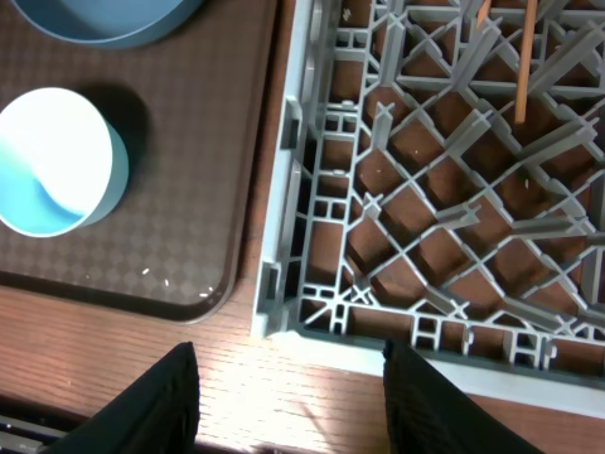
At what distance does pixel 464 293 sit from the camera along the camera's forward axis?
1.009 ft

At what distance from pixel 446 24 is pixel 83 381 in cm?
42.1

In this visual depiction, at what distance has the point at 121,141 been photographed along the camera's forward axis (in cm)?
33.9

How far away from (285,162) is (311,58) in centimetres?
8.3

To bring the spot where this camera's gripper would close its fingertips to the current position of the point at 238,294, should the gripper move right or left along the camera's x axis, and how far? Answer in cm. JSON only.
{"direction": "left", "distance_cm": 4.8}

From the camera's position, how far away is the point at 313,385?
12.85 inches

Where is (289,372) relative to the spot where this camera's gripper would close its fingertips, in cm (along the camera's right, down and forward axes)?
(-0.6, 8.3, 23.4)

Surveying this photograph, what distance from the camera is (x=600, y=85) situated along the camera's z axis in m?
0.290

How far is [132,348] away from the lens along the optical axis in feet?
1.143

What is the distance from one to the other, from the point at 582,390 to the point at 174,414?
29.4 cm

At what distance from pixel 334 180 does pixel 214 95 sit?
0.128 meters

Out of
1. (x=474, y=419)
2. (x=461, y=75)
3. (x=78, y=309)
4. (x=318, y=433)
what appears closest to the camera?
(x=474, y=419)

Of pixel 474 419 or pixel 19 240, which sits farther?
pixel 19 240

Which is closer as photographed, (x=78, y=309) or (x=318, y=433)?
(x=318, y=433)

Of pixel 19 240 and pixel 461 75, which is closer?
pixel 461 75

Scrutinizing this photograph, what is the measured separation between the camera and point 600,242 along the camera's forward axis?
28.0 centimetres

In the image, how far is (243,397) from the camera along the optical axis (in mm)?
333

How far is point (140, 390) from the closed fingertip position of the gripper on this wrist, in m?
0.036

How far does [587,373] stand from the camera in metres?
0.293

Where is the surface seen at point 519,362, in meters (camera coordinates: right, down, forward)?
(0.154, 0.096, 0.297)

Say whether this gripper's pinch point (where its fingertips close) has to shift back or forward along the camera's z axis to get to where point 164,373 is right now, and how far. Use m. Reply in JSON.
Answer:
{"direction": "back", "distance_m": 0.020}

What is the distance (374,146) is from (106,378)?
301mm

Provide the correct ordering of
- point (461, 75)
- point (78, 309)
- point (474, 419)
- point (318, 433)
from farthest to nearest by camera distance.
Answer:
1. point (78, 309)
2. point (318, 433)
3. point (461, 75)
4. point (474, 419)

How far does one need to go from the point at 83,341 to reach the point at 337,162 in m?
0.272

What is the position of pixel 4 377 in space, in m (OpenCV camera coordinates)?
(-0.277, 0.140, 0.364)

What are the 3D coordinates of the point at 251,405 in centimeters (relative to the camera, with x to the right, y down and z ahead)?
(-4.2, 14.6, 33.2)

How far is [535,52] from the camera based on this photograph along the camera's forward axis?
0.990ft
